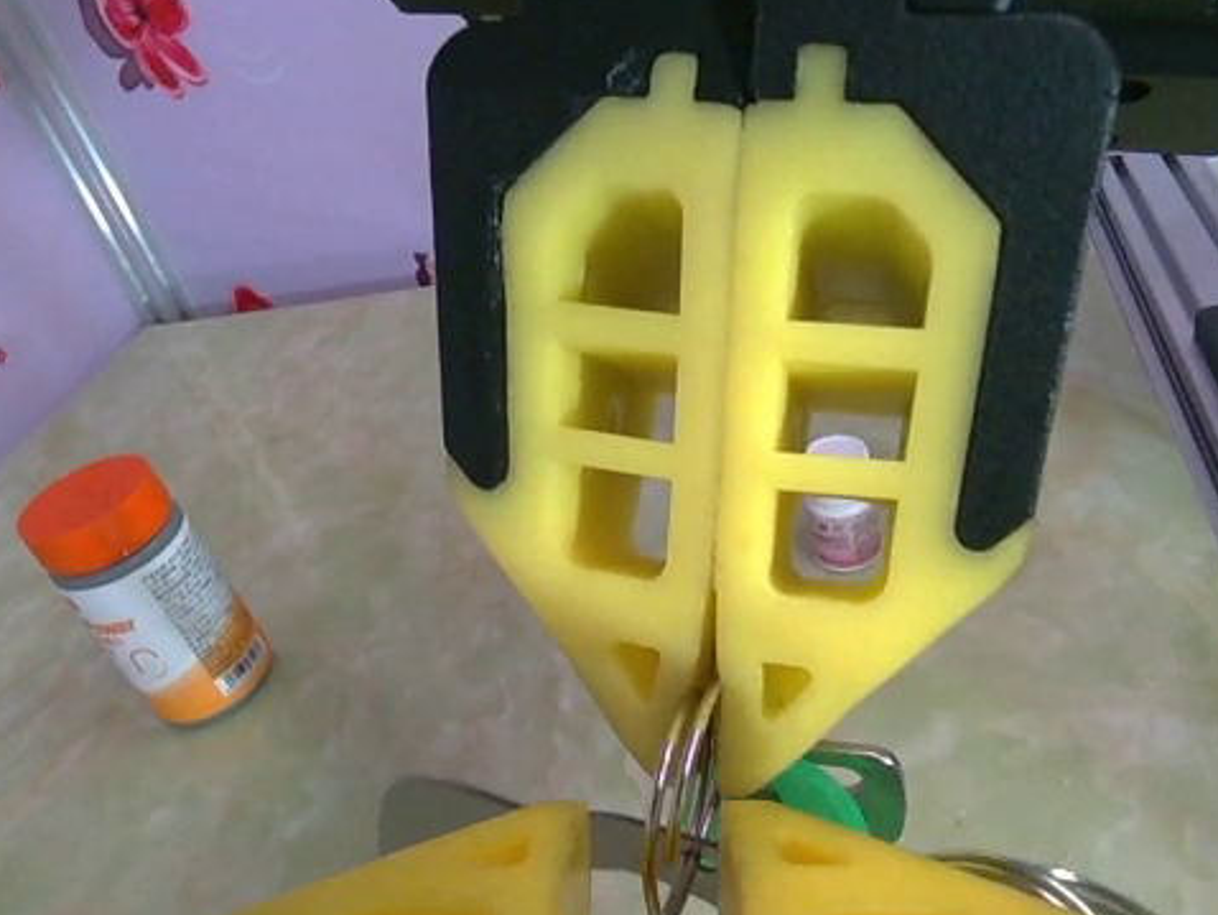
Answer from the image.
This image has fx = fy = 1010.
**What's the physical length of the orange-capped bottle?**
approx. 0.114 metres

